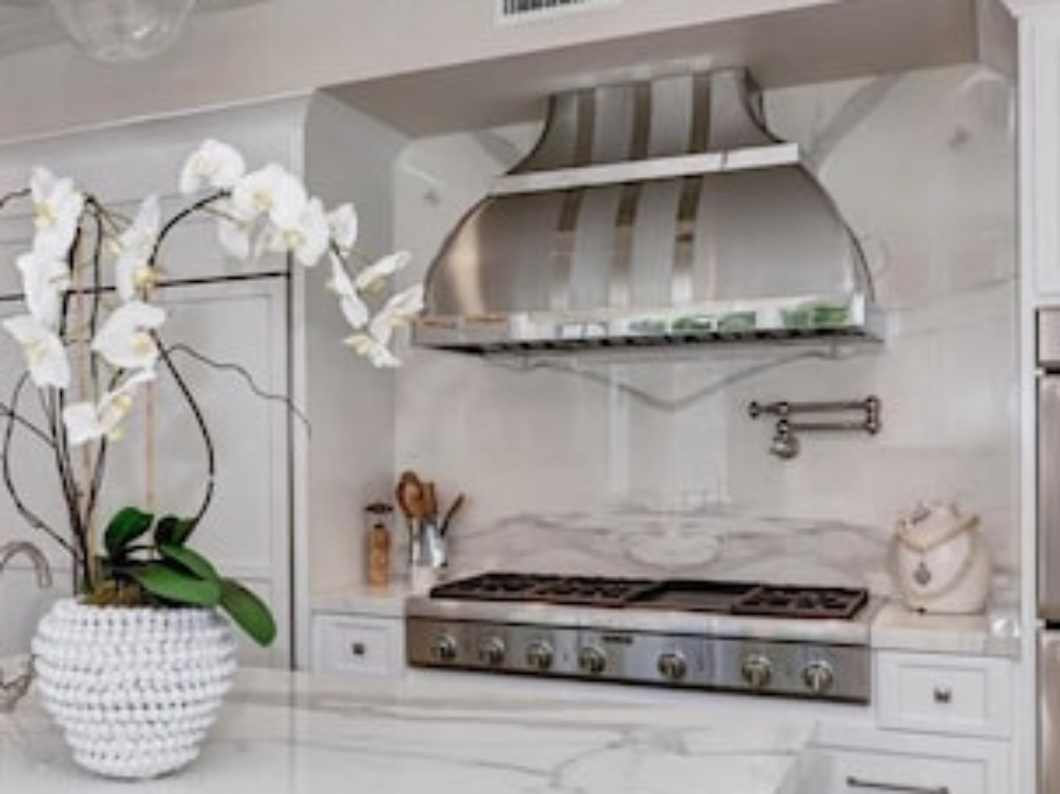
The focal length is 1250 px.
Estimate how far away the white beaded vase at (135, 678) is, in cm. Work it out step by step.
Endpoints: (31, 664), (238, 664)
Physical size ~ 24.1 cm
Apparent size = 238 - 31 = 207 px
Distance = focal length * physical size / apparent size = 1250 * 24.1 / 207 = 145.5 cm
